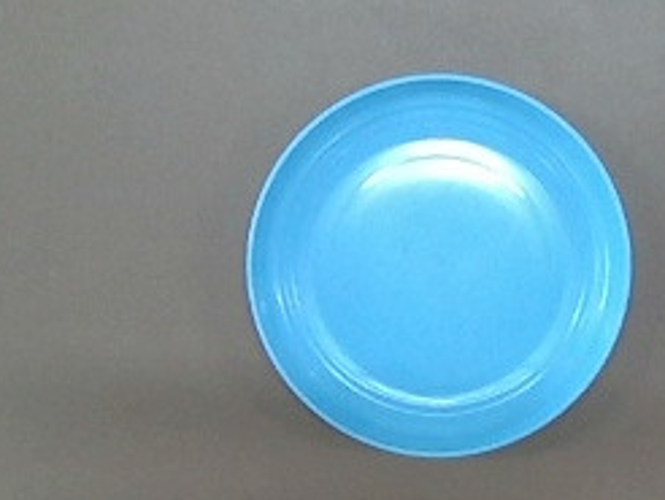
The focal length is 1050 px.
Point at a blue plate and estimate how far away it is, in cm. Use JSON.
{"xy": [441, 236], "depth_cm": 55.5}
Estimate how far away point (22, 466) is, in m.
0.58
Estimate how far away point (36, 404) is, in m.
0.57
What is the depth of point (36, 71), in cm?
54.2
